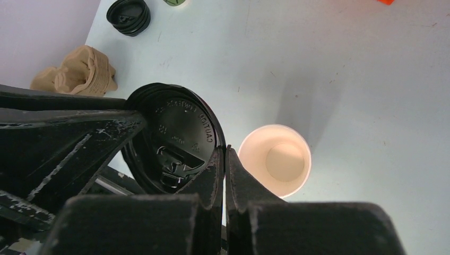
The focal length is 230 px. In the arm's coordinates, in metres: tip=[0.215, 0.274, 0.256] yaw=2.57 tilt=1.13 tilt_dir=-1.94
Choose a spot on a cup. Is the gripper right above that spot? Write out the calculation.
Cup: pixel (274, 153)
Spot straight below the gripper: (284, 165)
Offset right in the image: about -0.015 m
Offset up in the image: about 0.019 m
Image right, in the arm's axes = (cos(yaw), sin(yaw)) = (cos(2.57), sin(2.57)) = (-0.841, 0.541)
Image up, in the arm's axes = (-sin(yaw), cos(yaw)) = (-0.541, -0.841)
Move = offset right * image right + offset up * image up = -0.015 * (-0.841, 0.541) + 0.019 * (-0.541, -0.841) = (0.002, -0.024) m
New position = tip + move = (0.215, 0.274) + (0.002, -0.024) = (0.217, 0.250) m
Distance to move = sqrt(0.002^2 + (-0.024)^2) = 0.024 m
Lined up (within 0.02 m)? 0.024 >= 0.02, so no
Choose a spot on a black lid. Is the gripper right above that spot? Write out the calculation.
Black lid: pixel (167, 152)
Spot straight below the gripper: (284, 165)
Offset right in the image: about -0.047 m
Offset up in the image: about 0.002 m
Image right, in the arm's axes = (cos(yaw), sin(yaw)) = (cos(2.57), sin(2.57)) = (-0.841, 0.541)
Image up, in the arm's axes = (-sin(yaw), cos(yaw)) = (-0.541, -0.841)
Move = offset right * image right + offset up * image up = -0.047 * (-0.841, 0.541) + 0.002 * (-0.541, -0.841) = (0.038, -0.027) m
New position = tip + move = (0.215, 0.274) + (0.038, -0.027) = (0.253, 0.247) m
Distance to move = sqrt(0.038^2 + (-0.027)^2) = 0.047 m
Lined up (within 0.02 m)? 0.047 >= 0.02, so no
